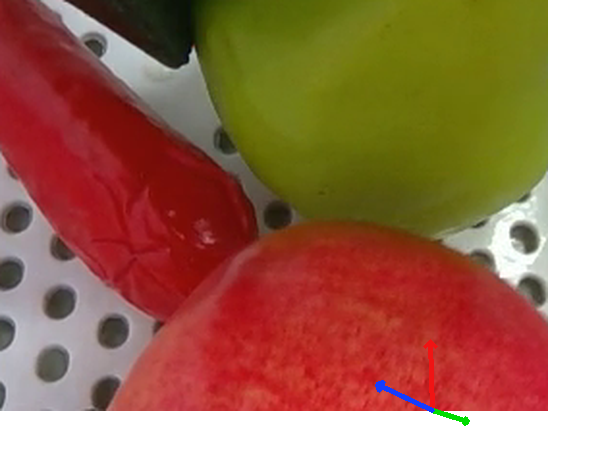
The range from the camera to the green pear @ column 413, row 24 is 101 mm.
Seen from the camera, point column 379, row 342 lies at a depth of 80 mm.
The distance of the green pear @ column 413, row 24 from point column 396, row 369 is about 48 mm.
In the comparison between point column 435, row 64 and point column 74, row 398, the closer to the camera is point column 435, row 64.
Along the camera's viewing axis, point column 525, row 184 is 126 mm out.
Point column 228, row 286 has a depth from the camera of 91 mm.
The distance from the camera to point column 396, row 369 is 78 mm.
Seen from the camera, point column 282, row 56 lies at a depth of 115 mm.
